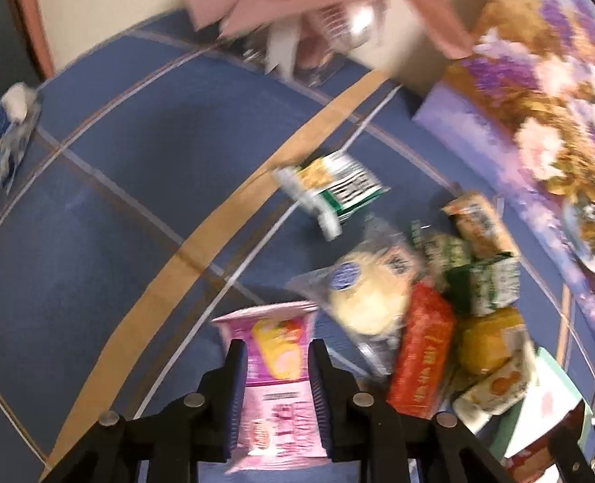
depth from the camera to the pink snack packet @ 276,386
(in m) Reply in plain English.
In this image, the depth of the pink snack packet @ 276,386 is roughly 0.136 m.
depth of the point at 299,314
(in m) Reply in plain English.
In this image, the depth of the point at 299,314 is roughly 0.159 m.
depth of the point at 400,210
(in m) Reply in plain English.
In this image, the depth of the point at 400,210 is roughly 0.247 m.
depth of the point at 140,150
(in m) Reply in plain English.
In this image, the depth of the point at 140,150 is roughly 0.216 m.
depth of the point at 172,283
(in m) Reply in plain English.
In this image, the depth of the point at 172,283 is roughly 0.176 m.
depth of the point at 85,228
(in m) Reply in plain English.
In this image, the depth of the point at 85,228 is roughly 0.176 m.
